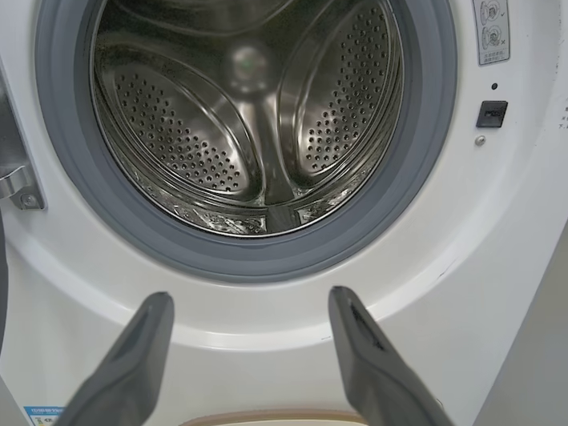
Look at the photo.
<question>Which is the more distant of the spot at pixel (314, 387) and the spot at pixel (355, 30)? Tell me briefly.</question>
<answer>The farther one is the spot at pixel (355, 30).</answer>
<question>Say the depth of the spot at pixel (247, 335). Tell me briefly.</question>
<answer>I'd say 0.416 m.</answer>
<question>What is the depth value of the spot at pixel (7, 14)? Tell me briefly.</question>
<answer>About 0.256 m.</answer>
<question>What's the front-to-back distance from the spot at pixel (360, 358) to the spot at pixel (416, 198), relative to the camera? Tell me briefly.</question>
<answer>By about 0.282 m.</answer>
<question>From where this photo was taken, how far away is the spot at pixel (103, 166)? Tell me briefly.</question>
<answer>0.322 m.</answer>
